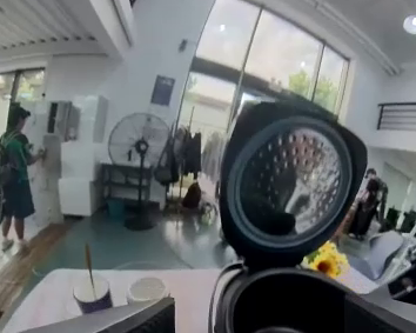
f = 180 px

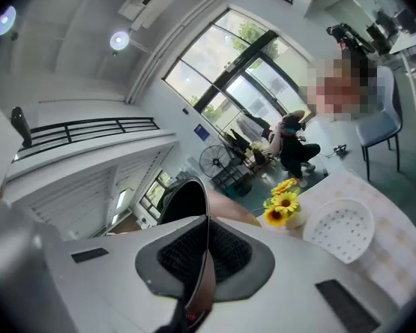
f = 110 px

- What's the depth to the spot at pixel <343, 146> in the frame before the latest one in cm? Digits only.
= 24.6
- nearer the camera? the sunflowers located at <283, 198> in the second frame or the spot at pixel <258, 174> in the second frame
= sunflowers located at <283, 198> in the second frame
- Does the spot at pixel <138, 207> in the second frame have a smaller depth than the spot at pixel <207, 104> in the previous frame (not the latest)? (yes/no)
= No
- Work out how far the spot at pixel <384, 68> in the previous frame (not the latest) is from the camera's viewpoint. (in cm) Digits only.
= 335.6
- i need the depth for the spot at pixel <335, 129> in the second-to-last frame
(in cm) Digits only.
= 24.0
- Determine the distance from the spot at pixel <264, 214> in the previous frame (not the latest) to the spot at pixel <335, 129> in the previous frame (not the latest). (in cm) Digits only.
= 18.3
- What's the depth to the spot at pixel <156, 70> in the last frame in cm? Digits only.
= 302.7
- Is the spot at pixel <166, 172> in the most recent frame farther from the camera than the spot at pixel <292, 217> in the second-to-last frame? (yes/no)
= Yes
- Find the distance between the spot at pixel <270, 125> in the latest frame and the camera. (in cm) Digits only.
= 293.2
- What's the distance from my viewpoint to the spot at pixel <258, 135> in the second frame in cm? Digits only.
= 265.4
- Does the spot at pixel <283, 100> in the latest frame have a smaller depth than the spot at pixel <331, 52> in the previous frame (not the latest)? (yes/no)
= Yes
